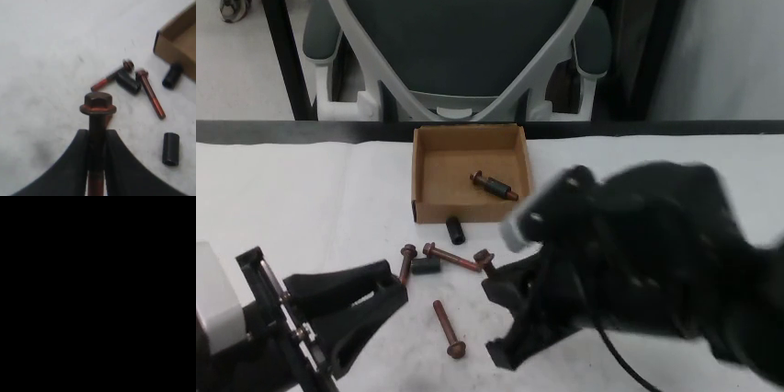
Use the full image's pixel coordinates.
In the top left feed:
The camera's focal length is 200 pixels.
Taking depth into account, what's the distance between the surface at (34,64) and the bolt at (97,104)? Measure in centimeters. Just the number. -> 24.3
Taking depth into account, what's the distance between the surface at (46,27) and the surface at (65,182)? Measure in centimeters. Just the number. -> 33.9
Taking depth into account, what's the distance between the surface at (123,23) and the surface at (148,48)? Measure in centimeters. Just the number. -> 7.2
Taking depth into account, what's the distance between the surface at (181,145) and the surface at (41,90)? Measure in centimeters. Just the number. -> 20.0
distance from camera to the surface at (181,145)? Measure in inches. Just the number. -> 9.8
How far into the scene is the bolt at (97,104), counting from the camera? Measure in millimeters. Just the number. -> 103
